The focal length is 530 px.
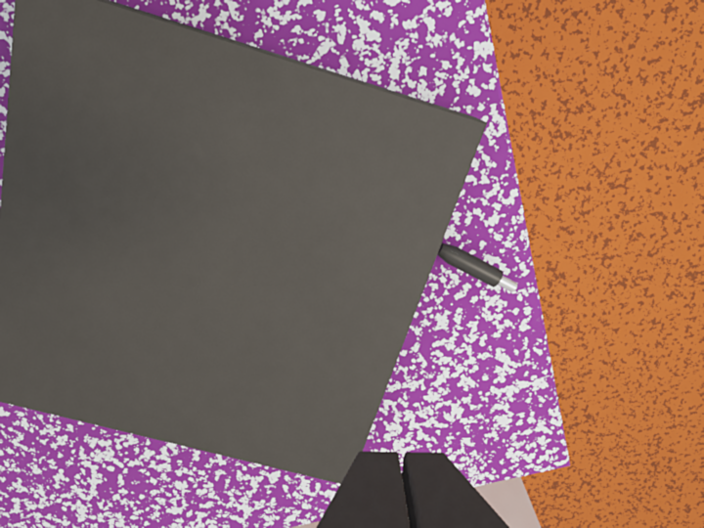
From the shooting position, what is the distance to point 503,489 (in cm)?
72.8

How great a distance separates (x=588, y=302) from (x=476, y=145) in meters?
0.91

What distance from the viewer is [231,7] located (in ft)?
0.77

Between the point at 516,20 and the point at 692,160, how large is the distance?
1.323 ft

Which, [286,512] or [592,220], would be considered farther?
[592,220]

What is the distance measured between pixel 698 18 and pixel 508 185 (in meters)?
0.84

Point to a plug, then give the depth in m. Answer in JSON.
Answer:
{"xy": [475, 267], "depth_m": 0.266}

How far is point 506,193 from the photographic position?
263 millimetres

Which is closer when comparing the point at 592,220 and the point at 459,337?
the point at 459,337

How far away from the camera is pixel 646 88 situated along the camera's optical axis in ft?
2.94

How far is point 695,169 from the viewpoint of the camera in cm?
94.2

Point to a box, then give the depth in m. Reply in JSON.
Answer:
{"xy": [212, 235], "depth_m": 0.240}

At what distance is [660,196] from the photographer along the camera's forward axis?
3.148 feet

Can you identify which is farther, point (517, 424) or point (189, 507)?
point (189, 507)

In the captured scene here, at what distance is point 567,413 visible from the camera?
3.686 ft

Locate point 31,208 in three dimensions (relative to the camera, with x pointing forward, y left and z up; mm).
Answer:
(236, 142, 24)

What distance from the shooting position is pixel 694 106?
905 mm

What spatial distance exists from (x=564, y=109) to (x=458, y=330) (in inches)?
29.57

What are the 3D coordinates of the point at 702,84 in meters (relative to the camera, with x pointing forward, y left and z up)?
(0.892, -0.588, 0.301)
